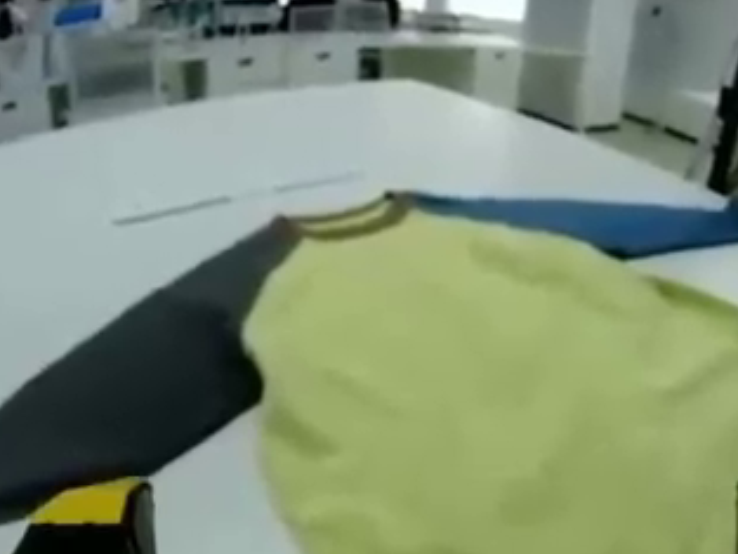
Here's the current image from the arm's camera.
> Which is further off, the spot at column 437, row 74 or the spot at column 402, row 199?
the spot at column 437, row 74
> Figure out the depth difference between the spot at column 585, row 15 and the closer spot at column 472, row 64
approximately 0.775 m
> need distance the spot at column 246, row 533 to the spot at column 128, row 185
approximately 0.500 m
